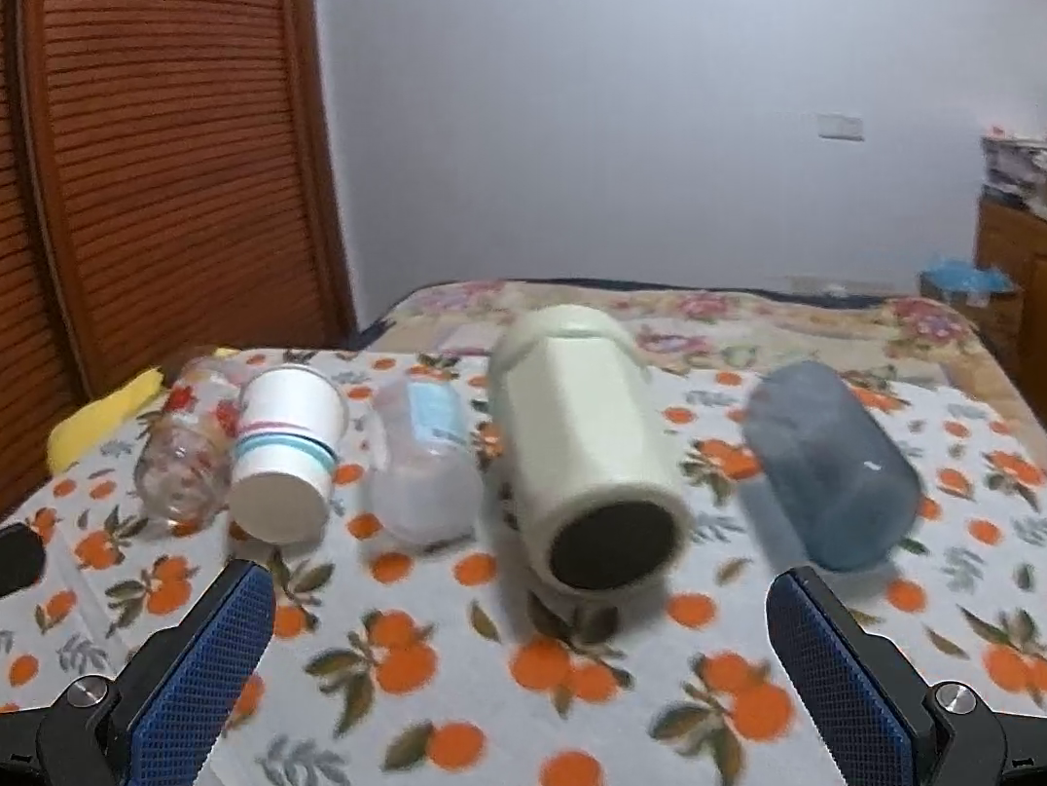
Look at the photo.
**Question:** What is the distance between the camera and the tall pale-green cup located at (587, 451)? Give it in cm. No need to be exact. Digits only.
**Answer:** 23

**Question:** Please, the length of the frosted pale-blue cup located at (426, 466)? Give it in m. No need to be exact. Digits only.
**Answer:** 0.09

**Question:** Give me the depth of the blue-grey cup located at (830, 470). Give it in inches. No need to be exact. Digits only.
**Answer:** 9

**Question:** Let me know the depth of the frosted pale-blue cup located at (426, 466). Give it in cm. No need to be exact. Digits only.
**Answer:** 27

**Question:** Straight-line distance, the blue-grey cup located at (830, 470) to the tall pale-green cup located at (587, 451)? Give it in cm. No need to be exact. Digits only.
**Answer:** 11

